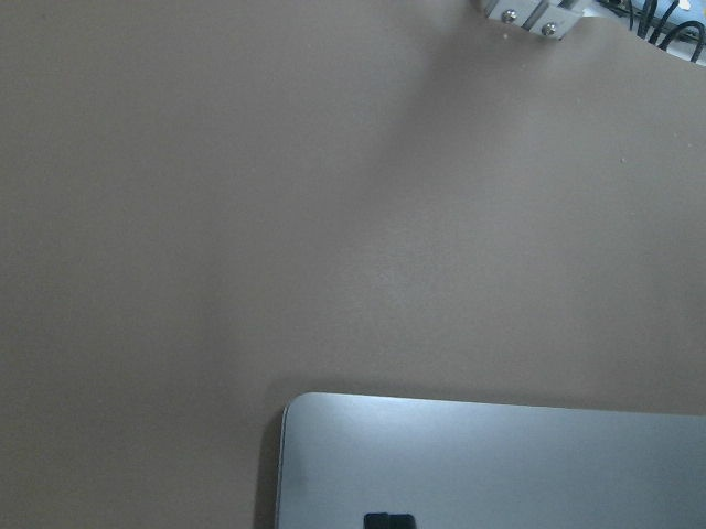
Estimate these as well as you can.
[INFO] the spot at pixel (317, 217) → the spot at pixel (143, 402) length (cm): 12.0
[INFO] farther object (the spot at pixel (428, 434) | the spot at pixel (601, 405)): spot at pixel (601, 405)
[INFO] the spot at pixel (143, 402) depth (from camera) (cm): 21.3
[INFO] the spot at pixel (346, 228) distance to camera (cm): 27.2
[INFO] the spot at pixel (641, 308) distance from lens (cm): 32.0
